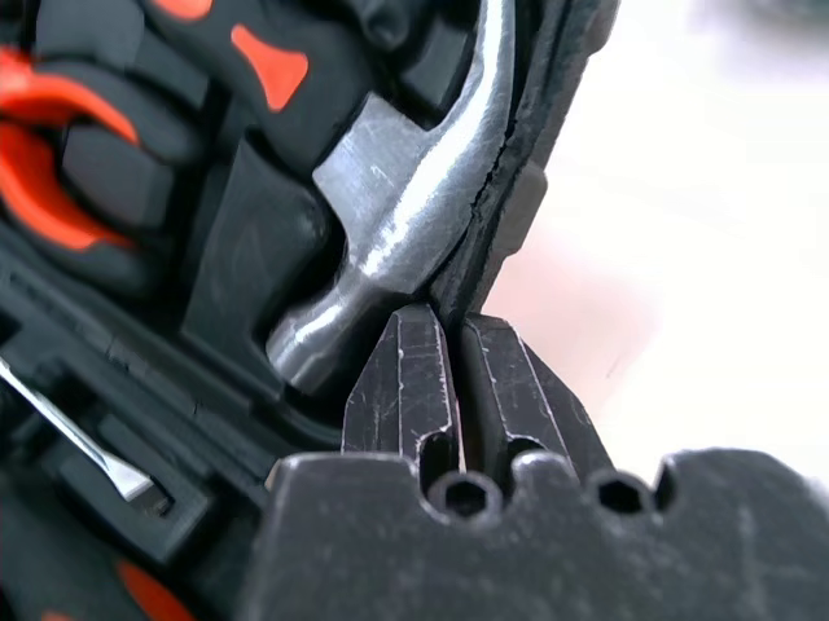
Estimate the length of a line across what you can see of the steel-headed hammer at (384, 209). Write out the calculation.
Physical span ≈ 7.0 cm
Edge pixels: (273, 364), (513, 30)
Apparent span = √((513 - 273)² + (364 - 30)²) = 411 px
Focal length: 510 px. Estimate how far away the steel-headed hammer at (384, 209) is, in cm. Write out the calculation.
Distance from the camera = focal length × physical span / apparent span = 510 × 7.0 / 411 = 8.7 cm
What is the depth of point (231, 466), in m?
0.098
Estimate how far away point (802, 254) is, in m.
0.218
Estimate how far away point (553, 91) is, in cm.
7.7
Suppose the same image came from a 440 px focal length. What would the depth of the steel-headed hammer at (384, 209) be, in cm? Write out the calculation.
Distance from the camera = focal length × physical span / apparent span = 440 × 7.0 / 411 = 7.5 cm
